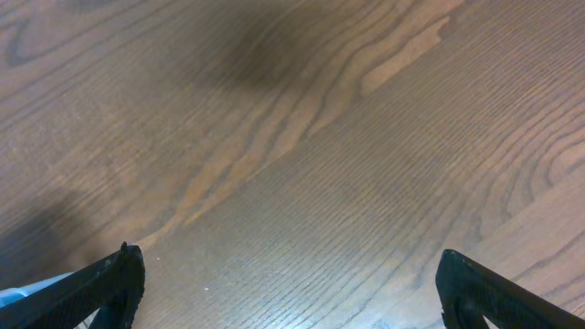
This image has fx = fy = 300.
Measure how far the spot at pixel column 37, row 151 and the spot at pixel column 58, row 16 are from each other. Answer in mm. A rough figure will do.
147
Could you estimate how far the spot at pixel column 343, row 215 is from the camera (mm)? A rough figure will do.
288
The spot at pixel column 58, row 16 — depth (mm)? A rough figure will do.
318
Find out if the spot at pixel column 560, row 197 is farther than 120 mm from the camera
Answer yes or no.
yes
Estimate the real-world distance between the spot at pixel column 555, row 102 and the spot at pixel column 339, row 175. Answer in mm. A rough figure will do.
227
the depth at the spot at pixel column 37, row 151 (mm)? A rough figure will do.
304
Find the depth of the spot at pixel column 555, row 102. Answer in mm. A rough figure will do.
293
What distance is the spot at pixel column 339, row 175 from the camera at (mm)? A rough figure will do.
292
